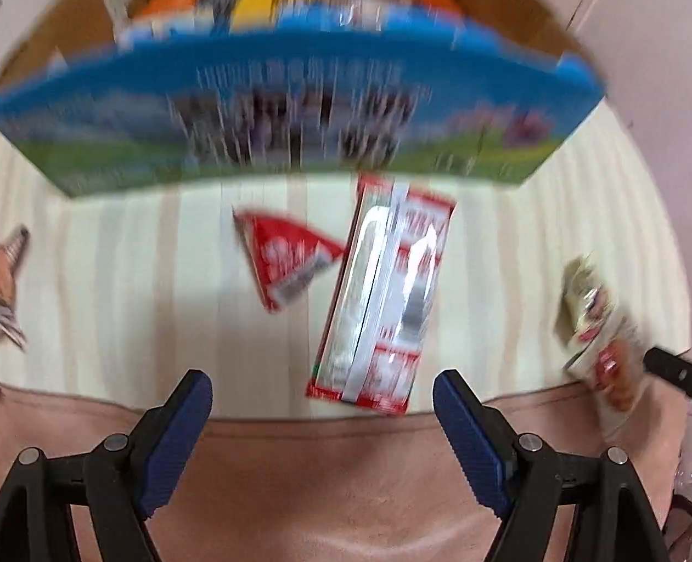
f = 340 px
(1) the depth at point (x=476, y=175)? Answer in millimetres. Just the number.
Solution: 204
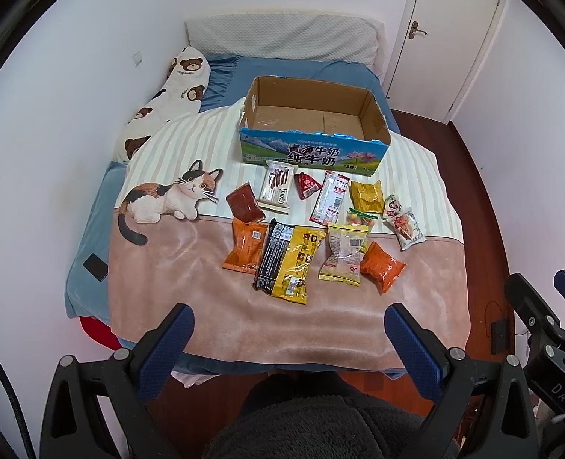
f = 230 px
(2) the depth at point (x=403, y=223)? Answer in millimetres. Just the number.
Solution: 426
